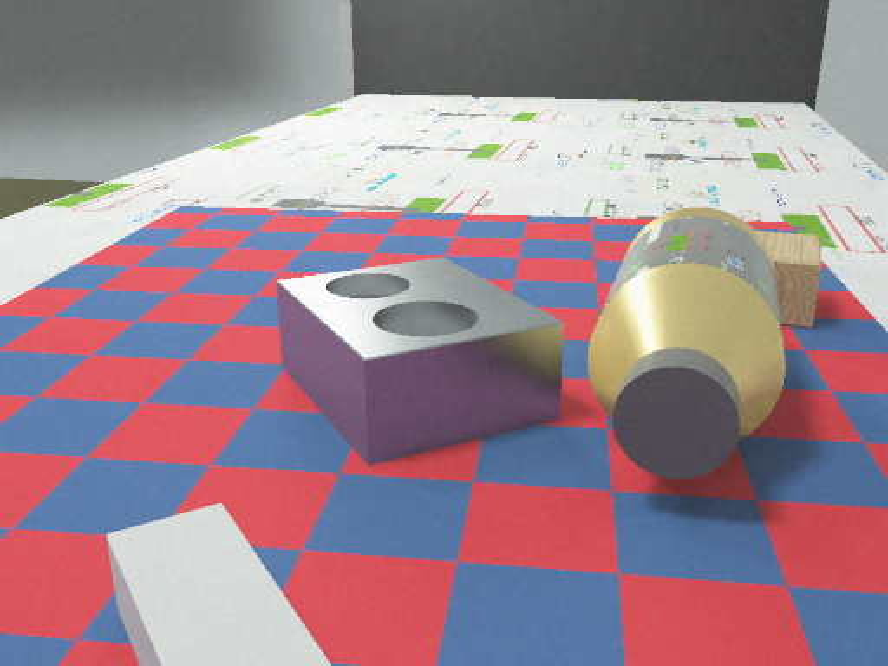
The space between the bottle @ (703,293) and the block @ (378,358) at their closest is 1 cm.
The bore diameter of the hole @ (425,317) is 3 cm.
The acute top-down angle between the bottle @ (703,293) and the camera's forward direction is 17°.
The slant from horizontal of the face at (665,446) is 90°.
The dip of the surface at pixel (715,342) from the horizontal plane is 39°.
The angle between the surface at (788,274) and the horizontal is 90°.
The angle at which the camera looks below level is 21°.
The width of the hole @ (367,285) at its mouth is 3 cm.
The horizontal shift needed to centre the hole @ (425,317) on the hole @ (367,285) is 4 cm.
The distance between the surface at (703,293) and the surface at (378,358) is 9 cm.
